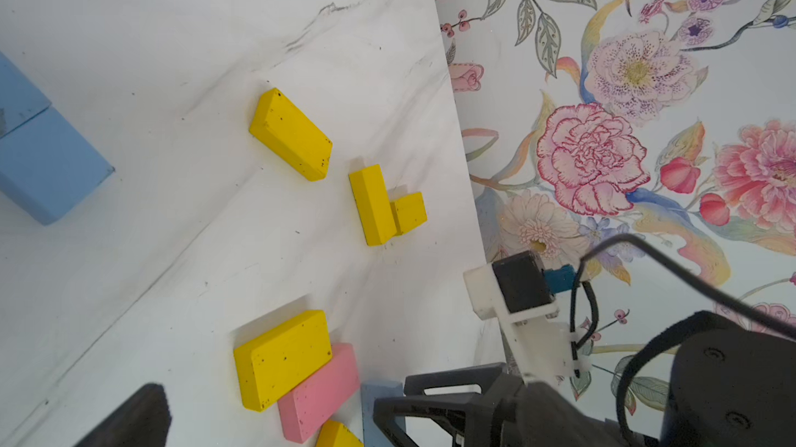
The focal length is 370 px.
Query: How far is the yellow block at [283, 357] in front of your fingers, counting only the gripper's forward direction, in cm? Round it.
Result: The yellow block at [283, 357] is 8cm ahead.
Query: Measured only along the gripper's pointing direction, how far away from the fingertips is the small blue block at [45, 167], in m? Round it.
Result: Looks like 0.06m.
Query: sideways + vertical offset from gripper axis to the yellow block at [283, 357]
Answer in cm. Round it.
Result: Shift 4cm to the left and 8cm down.
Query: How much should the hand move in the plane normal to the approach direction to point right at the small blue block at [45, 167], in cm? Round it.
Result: Shift 11cm to the left and 4cm up.
